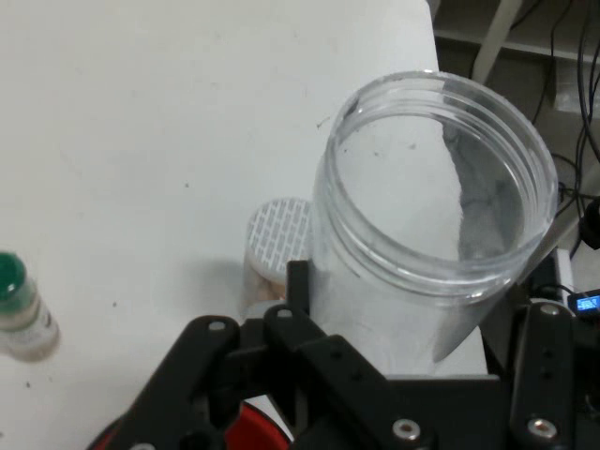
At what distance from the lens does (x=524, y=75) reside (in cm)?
154.0

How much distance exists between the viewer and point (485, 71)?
1.28m

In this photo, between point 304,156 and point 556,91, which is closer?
point 304,156

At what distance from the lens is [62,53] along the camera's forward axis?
630 millimetres

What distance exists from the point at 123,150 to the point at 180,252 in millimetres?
133

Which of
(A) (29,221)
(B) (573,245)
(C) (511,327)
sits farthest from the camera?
(B) (573,245)

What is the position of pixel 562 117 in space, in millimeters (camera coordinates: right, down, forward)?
(669, -274, 1466)

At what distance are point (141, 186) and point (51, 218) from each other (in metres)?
0.09

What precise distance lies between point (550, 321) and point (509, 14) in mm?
1164

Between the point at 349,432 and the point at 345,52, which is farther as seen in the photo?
the point at 345,52

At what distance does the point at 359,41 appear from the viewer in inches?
27.89

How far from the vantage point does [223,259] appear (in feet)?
1.69

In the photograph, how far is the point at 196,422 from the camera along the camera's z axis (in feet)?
0.34

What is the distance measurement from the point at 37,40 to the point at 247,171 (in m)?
0.29

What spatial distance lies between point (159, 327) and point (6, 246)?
0.16m

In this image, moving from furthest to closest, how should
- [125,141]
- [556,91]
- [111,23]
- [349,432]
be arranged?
[556,91] → [111,23] → [125,141] → [349,432]

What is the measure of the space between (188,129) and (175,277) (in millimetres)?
175

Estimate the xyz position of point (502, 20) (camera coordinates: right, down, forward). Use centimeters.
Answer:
(41.1, -41.7, 116.7)

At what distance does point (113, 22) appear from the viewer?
66.9 centimetres

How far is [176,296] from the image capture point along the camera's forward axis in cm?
49.0

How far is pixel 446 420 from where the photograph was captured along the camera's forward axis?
0.11 metres

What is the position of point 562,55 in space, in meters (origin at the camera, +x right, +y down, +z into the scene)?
(0.587, -0.378, 1.283)

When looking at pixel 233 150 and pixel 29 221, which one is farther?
pixel 233 150
